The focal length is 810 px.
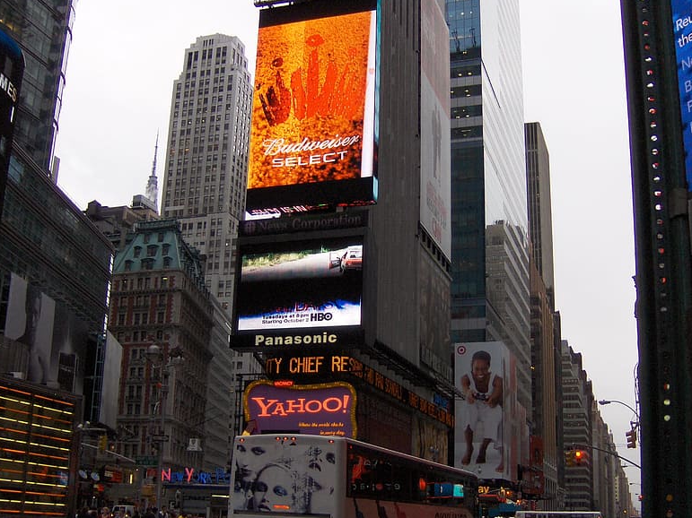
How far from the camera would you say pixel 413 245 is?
253 ft

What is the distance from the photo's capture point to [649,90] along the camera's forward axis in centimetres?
894

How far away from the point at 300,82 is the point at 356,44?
5486 mm

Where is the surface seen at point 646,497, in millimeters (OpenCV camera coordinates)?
(2938, 2337, 7876)

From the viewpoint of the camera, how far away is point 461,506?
3425cm

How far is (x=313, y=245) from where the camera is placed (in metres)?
59.0

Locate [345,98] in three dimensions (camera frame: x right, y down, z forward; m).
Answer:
(-0.07, -12.57, 63.18)

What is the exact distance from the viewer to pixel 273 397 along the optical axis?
5920 centimetres

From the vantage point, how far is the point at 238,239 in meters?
61.6

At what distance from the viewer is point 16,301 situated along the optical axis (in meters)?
56.2

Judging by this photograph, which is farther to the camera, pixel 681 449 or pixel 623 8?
pixel 623 8

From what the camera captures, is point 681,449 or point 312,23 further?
point 312,23

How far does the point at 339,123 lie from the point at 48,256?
3167cm

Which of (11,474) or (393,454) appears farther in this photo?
(11,474)

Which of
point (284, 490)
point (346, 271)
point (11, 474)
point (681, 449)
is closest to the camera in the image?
point (681, 449)

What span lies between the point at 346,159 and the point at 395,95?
563 inches

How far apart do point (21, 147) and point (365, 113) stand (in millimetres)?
30249

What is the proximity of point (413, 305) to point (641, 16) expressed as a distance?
2633 inches

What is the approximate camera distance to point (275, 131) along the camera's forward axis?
6367cm

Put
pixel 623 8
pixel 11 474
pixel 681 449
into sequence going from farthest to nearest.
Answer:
1. pixel 11 474
2. pixel 623 8
3. pixel 681 449

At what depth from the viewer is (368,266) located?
5705cm

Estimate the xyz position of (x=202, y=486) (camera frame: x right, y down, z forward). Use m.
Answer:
(-13.40, 21.24, 75.67)

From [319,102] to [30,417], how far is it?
37.6m
